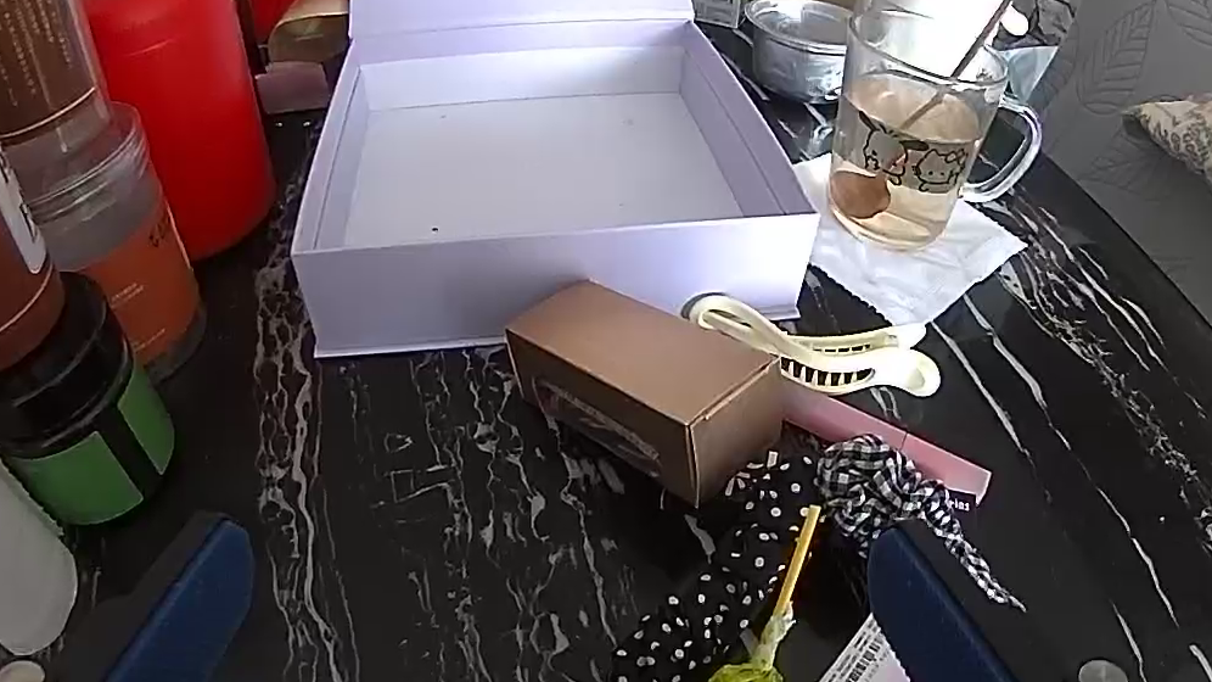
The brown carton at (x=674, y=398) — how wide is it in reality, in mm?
52 millimeters

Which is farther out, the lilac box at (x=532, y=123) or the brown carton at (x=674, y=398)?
the lilac box

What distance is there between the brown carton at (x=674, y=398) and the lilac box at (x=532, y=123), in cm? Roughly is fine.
28 centimeters

